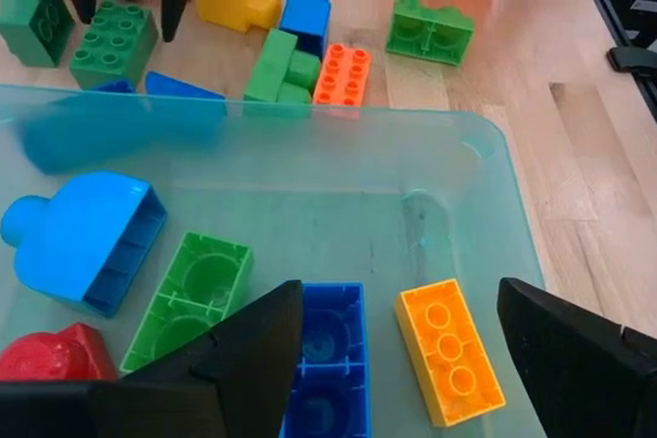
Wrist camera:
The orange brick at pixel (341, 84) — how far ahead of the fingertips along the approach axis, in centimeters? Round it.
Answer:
The along-axis distance from the fingertips to the orange brick at pixel (341, 84) works out to 18 cm.
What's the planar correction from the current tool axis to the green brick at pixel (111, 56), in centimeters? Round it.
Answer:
To center the green brick at pixel (111, 56) on the tool axis, the gripper moves 17 cm to the left and 7 cm up.
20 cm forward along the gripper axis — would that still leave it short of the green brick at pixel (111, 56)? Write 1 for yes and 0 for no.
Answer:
0
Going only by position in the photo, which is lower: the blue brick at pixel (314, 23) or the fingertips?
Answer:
The fingertips are lower in the photo.
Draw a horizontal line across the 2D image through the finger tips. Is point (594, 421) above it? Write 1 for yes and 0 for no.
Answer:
0.
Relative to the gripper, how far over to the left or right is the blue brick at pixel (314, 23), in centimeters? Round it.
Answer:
Lining my fingers up with the blue brick at pixel (314, 23) takes a sideways move of 4 cm to the left.
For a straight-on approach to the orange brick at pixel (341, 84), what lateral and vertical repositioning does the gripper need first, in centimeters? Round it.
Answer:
Aiming the tool tip at the orange brick at pixel (341, 84) without moving forward requires 2 cm to the left and 5 cm up.
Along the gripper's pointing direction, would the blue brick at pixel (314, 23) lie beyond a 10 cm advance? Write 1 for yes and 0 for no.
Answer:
1
